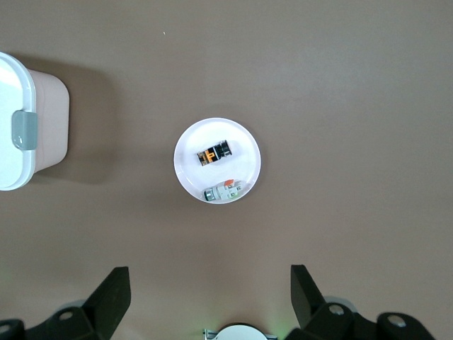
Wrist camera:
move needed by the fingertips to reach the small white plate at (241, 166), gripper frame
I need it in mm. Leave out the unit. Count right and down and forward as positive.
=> (43, -21, 425)
